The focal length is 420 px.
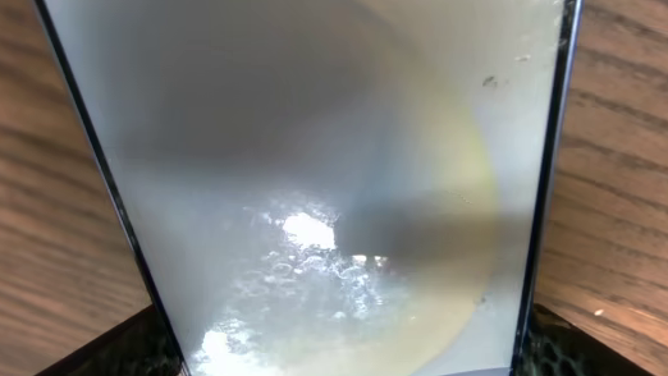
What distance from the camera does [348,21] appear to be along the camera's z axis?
6.0cm

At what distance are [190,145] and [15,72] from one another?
0.033 m

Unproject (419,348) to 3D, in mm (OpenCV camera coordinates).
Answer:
(18, 35, 90)

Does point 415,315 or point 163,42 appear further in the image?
point 415,315

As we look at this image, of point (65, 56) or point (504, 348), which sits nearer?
point (65, 56)

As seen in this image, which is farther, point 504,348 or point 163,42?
point 504,348

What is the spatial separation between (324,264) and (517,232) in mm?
38

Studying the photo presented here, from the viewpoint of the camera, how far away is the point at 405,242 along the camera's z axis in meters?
0.077

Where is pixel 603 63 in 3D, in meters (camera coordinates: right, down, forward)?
(0.045, -0.021, 0.067)

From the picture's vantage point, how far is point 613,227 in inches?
3.25

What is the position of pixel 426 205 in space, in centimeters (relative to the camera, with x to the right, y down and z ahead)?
(1.7, 0.3, 7.4)

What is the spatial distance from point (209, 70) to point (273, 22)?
0.041ft

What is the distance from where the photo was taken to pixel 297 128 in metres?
0.068

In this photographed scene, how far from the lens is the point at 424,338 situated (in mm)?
88

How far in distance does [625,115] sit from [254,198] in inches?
2.65

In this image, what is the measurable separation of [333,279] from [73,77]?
57mm

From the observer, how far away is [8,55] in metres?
0.070

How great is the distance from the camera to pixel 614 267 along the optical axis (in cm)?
8.8

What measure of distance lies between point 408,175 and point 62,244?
74 mm

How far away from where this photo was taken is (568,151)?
0.075m

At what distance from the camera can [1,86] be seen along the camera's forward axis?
73 mm
